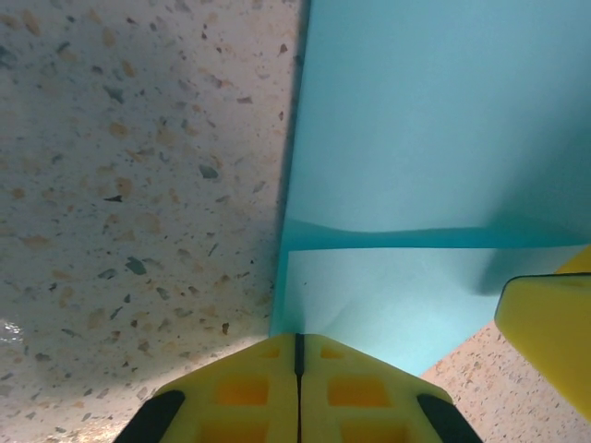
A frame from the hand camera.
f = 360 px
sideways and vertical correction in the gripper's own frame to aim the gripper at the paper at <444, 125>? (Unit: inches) The alignment correction needed for the paper at <444, 125> in the tool frame is 1.5 inches right and 2.1 inches up.
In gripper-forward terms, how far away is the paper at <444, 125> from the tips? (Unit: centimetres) The axial distance from the jaws to the paper at <444, 125> is 3.1 centimetres.
